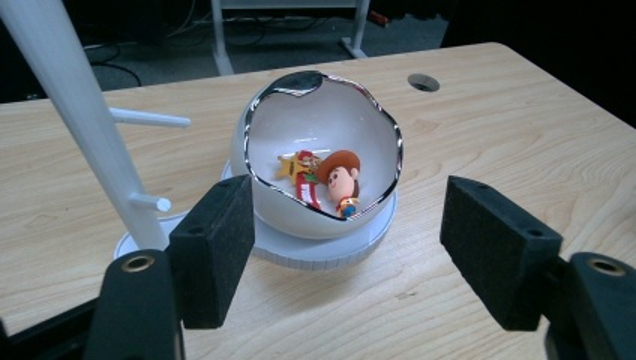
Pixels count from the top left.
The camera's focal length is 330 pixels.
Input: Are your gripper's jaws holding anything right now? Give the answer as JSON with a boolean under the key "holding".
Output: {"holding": false}
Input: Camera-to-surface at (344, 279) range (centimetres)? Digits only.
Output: 26.8
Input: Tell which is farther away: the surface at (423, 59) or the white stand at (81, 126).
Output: surface at (423, 59)
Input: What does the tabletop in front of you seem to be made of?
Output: Wood or wood-look laminate
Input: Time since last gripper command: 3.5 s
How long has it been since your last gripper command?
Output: It has been 3.5 s since my last gripper command.
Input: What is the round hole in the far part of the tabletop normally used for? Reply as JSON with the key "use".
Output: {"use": "passing cables through the desk"}
